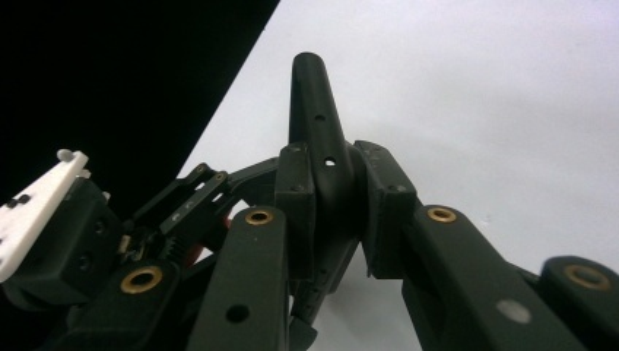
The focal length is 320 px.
### Who's closer to the camera, pixel <272, 193> or pixel <273, 223>?
Pixel <273, 223>

### For this image, determine the depth of pixel <377, 177>.
3 inches

### Estimate how far pixel <272, 193> lies from pixel <373, 319> in the physical scene.
4 inches

### At what distance from the camera does pixel <373, 319> appear?
8 inches

